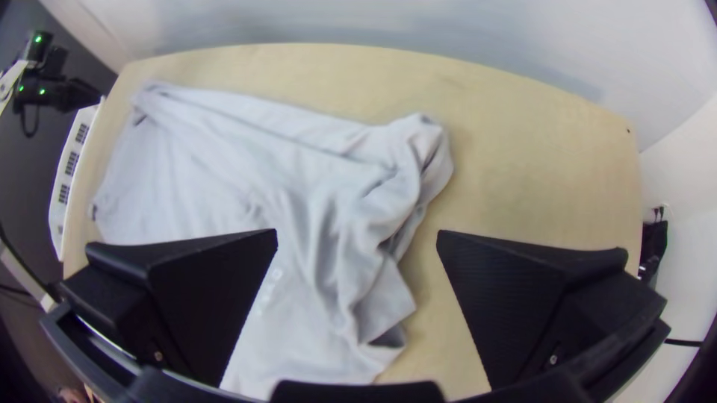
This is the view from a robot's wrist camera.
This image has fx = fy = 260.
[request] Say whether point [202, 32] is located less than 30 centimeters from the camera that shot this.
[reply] No
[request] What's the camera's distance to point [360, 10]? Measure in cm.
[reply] Approximately 38.2 centimeters
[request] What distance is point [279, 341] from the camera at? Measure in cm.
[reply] Approximately 21.2 centimeters
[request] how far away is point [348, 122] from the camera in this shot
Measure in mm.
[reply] Approximately 275 millimeters
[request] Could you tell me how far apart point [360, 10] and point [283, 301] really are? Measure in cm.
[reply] Approximately 44.4 centimeters
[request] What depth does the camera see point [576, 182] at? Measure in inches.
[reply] Approximately 8.2 inches
